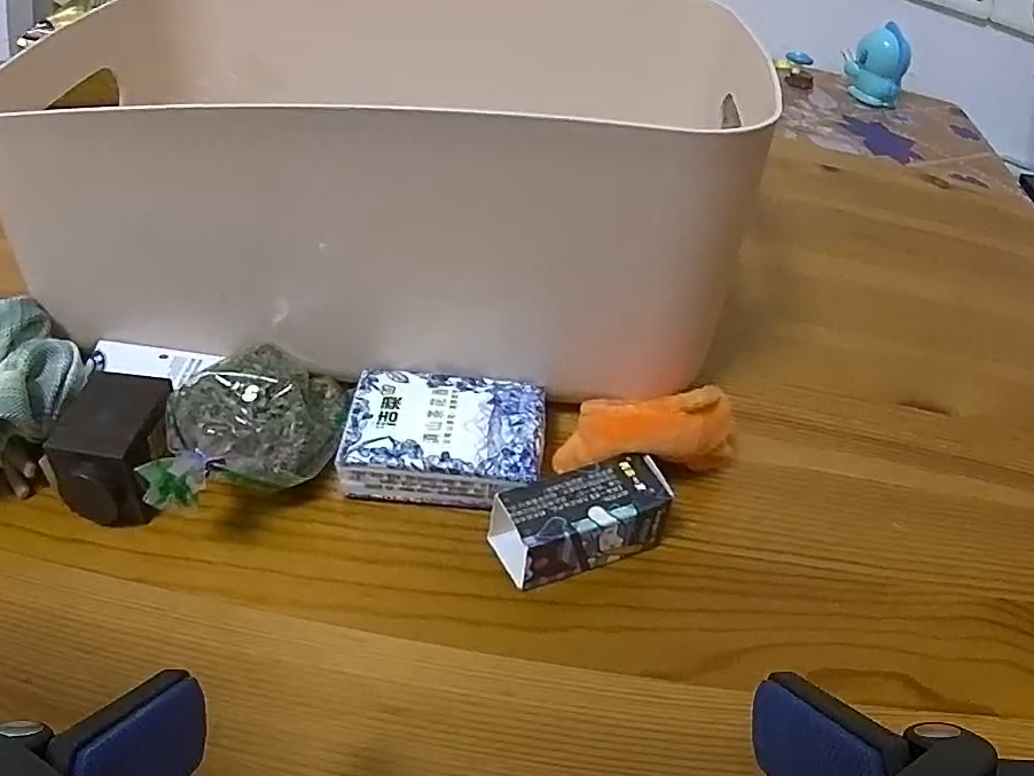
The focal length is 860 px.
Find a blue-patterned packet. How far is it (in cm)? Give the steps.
Pixel: (423, 439)
Opposite edges: (343, 431), (541, 448)
Span in pixels = sqrt((541 - 343)^2 + (448 - 431)^2) = 199 px
True span ≈ 6.3 cm
Distance = focal length * true span / span in pixels = 860 * 6.3 / 199 = 27.2 cm
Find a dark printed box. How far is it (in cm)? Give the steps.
Pixel: (556, 527)
Opposite edges: (492, 547), (671, 491)
Span in pixels = sqrt((671 - 492)^2 + (547 - 491)^2) = 188 px
True span ≈ 5.6 cm
Distance = focal length * true span / span in pixels = 860 * 5.6 / 188 = 25.6 cm
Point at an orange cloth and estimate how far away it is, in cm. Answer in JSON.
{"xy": [683, 429], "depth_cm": 27.4}
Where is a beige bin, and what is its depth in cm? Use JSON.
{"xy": [468, 171], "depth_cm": 23.5}
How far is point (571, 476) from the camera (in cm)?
25.8
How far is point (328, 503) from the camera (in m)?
0.278
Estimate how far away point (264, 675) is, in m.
0.232
